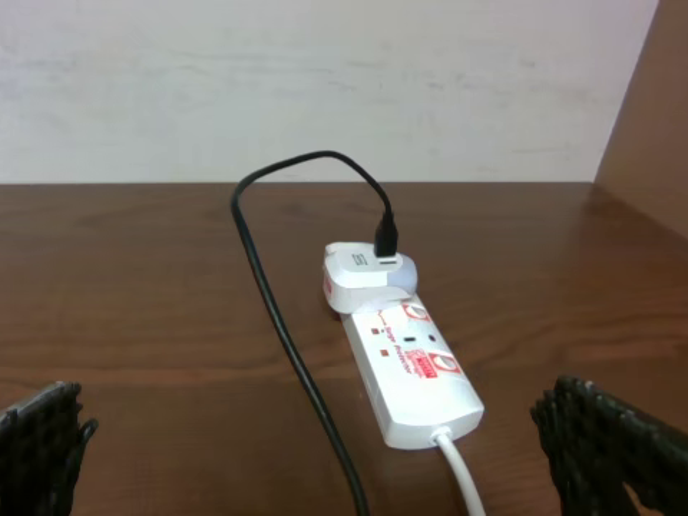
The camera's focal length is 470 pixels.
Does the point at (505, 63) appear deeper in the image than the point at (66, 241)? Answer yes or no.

Yes

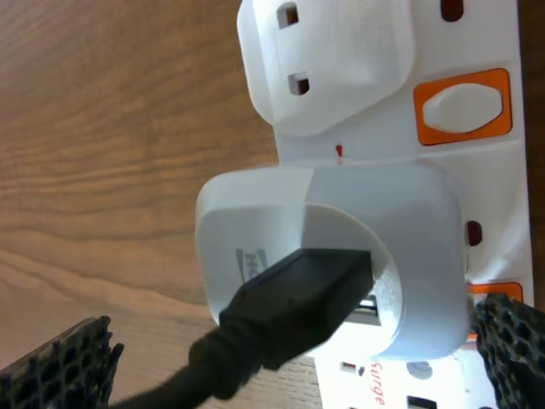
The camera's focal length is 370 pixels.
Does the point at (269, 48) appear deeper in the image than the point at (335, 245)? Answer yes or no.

Yes

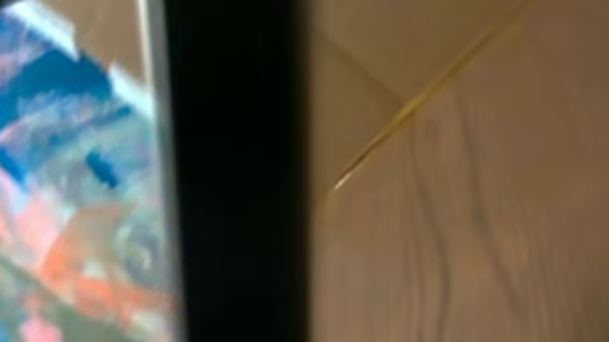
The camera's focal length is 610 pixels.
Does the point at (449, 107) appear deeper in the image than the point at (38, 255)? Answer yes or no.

No

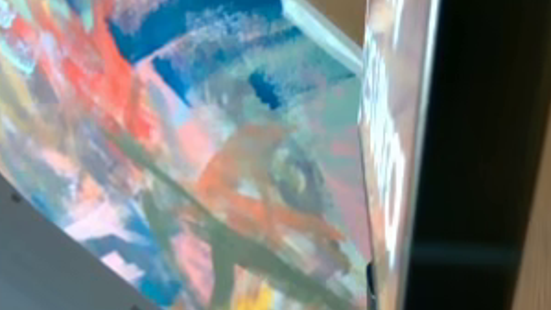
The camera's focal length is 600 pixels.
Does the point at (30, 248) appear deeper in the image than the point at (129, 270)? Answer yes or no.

No

